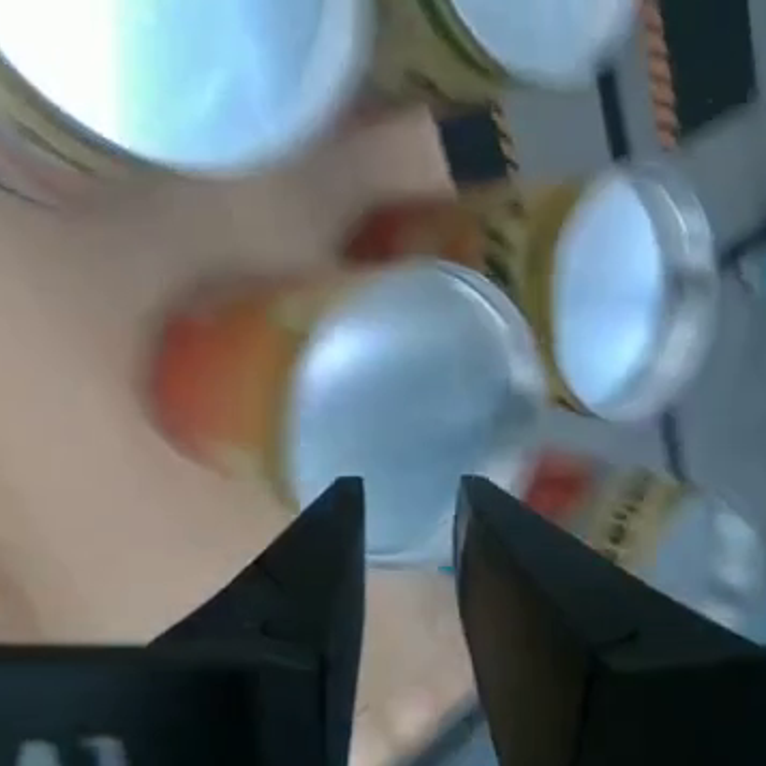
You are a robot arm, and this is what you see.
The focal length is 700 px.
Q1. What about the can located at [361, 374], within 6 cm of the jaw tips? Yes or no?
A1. Yes.

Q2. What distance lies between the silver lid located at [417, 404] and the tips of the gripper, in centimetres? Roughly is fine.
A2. 4

